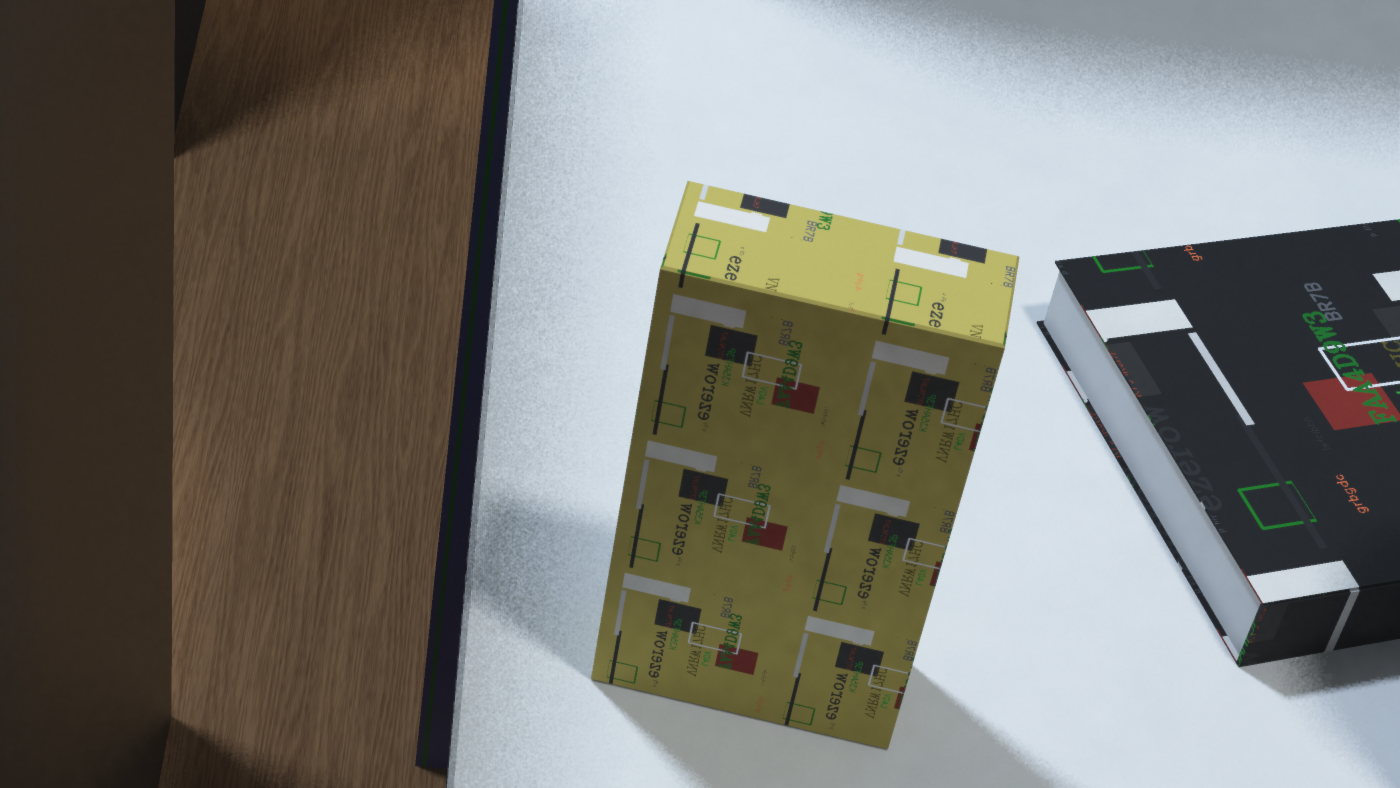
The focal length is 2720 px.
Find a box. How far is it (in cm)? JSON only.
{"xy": [797, 460], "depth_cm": 77.3}
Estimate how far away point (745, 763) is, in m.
0.838
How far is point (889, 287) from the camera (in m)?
0.741
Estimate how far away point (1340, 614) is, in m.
0.892
